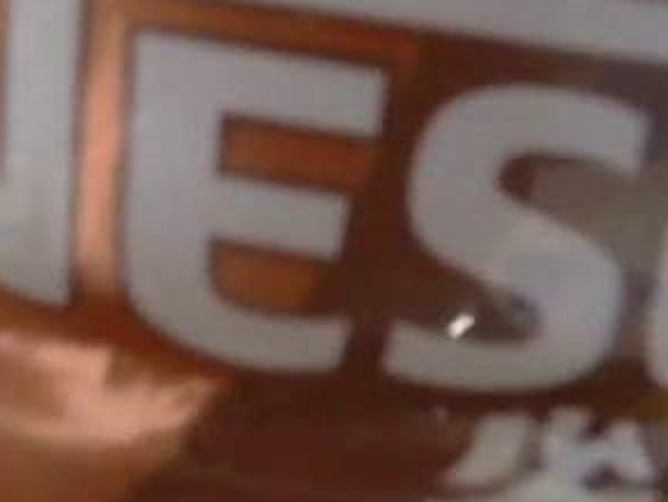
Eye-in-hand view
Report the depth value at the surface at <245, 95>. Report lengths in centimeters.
Somewhere near 5.6 centimeters.
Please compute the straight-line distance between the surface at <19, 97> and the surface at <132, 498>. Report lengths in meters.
Roughly 0.025 meters in a straight line.
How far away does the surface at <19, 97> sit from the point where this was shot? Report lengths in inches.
2.2 inches, roughly.
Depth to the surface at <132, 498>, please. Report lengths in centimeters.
It's about 5.0 centimeters away.
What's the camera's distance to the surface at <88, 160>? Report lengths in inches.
The surface at <88, 160> sits about 2.2 inches away.
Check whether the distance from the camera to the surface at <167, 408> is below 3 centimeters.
no
